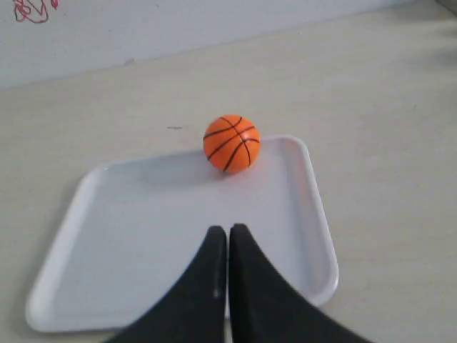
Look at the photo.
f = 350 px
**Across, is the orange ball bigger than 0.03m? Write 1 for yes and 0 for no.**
1

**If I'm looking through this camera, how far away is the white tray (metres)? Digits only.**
0.348

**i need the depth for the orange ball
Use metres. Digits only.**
0.356

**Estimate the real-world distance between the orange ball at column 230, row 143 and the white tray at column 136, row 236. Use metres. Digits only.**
0.131

